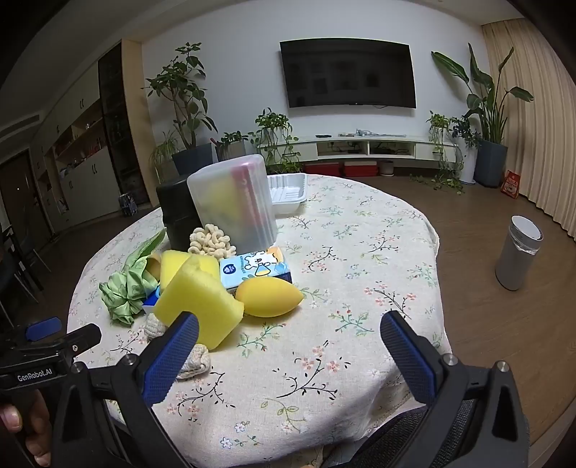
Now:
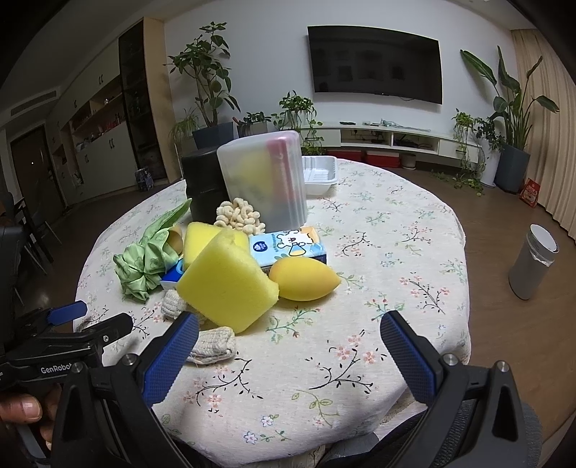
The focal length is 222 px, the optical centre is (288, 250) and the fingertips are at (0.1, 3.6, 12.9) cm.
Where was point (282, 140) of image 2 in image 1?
[245, 166]
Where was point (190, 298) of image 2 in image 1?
[166, 320]
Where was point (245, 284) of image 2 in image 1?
[211, 305]
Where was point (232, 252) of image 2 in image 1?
[196, 278]
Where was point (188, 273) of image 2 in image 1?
[161, 298]
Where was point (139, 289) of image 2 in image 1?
[124, 314]
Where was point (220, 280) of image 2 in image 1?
[190, 303]
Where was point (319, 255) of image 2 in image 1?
[283, 273]
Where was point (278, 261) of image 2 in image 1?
[244, 282]
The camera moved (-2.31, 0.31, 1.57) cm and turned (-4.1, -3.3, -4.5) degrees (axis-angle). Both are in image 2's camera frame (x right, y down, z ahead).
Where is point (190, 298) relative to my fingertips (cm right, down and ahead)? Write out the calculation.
Same point in image 1: (166, 320)
Lens distortion: too large to triangulate
Estimated depth ≈ 15.2 cm
Right of the camera ≈ -7.4 cm
Down from the camera ≈ 3.6 cm
From the fingertips = (right, down, depth) − fingertips = (-7.4, 3.6, 15.2) − (0.1, 3.6, 12.9) = (-7.5, 0.0, 2.3) cm
Between the fingers? no
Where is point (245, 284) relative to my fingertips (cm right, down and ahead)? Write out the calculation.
Same point in image 1: (211, 305)
Lens distortion: too large to triangulate
Estimated depth ≈ 15.0 cm
Right of the camera = (x − centre x) × depth / focal length = (245 − 288) × 15.0 / 222 = -2.9 cm
Down from the camera = (y − centre y) × depth / focal length = (284 − 250) × 15.0 / 222 = 2.3 cm
From the fingertips = (right, down, depth) − fingertips = (-2.9, 2.3, 15.0) − (0.1, 3.6, 12.9) = (-3.0, -1.3, 2.1) cm
Between the fingers? no
